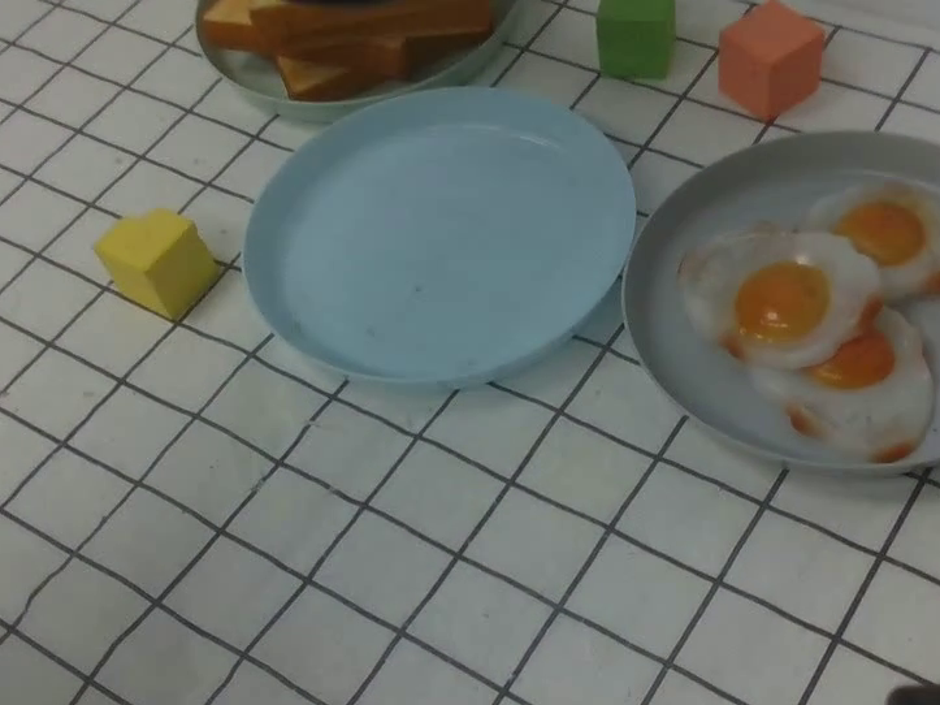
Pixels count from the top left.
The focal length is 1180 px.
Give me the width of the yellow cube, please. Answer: Just about 2.0 inches.
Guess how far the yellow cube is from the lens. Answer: The camera is 21.5 inches from the yellow cube.
